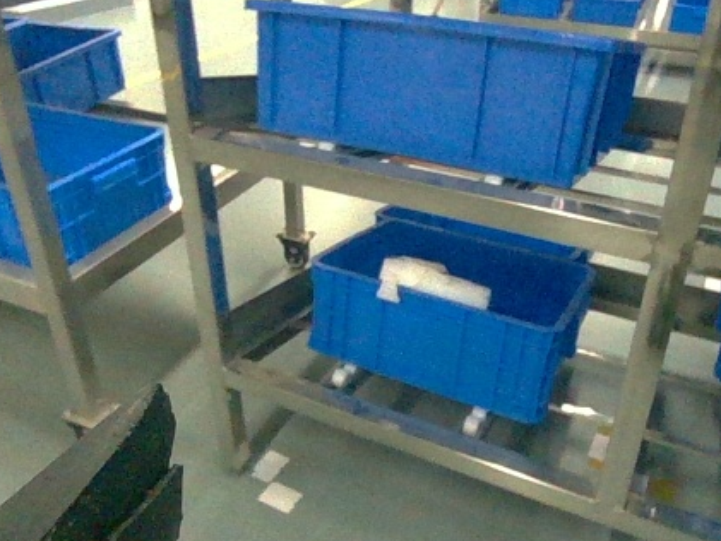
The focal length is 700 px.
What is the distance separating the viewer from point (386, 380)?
144.5cm

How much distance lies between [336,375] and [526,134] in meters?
0.550

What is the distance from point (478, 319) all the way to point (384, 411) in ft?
0.679

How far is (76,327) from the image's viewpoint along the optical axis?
122.8cm

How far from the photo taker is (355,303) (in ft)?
3.741

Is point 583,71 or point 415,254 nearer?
point 583,71

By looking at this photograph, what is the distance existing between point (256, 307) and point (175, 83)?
0.467 metres

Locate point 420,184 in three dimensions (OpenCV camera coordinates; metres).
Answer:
(0.073, -0.104, 0.825)

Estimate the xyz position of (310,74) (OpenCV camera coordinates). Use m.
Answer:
(-0.064, -0.260, 0.914)

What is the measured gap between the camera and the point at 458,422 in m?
1.294

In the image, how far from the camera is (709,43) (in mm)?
617

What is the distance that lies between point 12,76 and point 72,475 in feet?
3.547

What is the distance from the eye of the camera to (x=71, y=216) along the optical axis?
121.0 cm

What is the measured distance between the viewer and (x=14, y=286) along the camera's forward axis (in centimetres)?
122.4

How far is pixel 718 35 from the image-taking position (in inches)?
23.97

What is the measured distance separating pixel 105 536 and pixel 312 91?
88.0 centimetres

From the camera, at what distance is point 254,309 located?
4.171ft

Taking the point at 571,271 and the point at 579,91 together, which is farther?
the point at 571,271

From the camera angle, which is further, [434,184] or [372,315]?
[372,315]

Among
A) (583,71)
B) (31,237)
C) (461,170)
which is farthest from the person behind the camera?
(31,237)

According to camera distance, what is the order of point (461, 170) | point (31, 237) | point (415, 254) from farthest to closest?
point (415, 254) → point (31, 237) → point (461, 170)

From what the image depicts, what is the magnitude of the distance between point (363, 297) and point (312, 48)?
407 millimetres

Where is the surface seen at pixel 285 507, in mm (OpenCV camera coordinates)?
(-133, 426, 1269)
